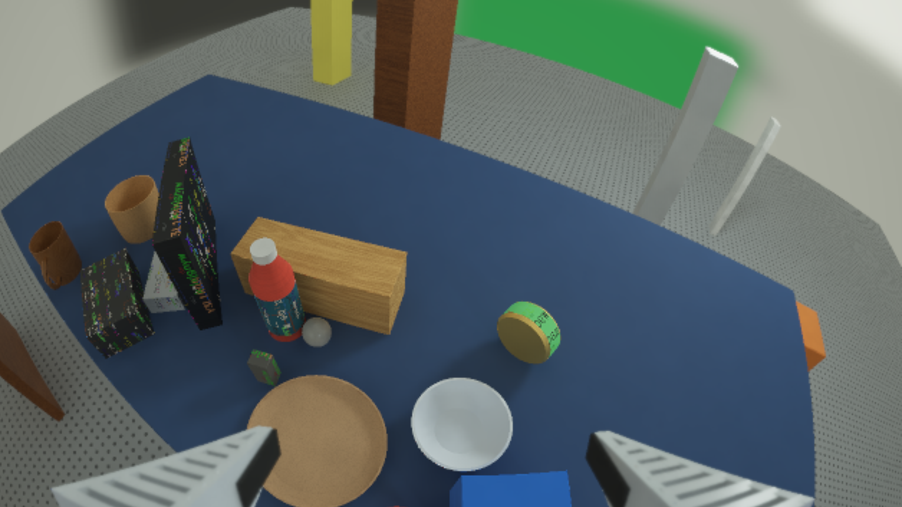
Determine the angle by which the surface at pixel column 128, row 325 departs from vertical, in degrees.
1
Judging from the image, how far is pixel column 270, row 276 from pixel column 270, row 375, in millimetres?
125
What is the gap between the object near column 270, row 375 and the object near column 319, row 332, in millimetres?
51
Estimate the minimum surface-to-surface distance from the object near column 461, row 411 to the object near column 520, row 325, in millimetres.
74
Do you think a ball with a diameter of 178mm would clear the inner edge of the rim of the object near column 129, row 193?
No.
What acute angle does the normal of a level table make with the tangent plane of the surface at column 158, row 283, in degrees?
90
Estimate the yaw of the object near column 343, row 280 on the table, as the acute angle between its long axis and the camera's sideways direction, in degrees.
11
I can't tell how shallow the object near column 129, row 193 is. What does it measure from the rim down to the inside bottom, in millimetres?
78
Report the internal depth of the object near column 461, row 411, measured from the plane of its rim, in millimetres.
30
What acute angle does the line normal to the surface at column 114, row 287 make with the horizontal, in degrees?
90
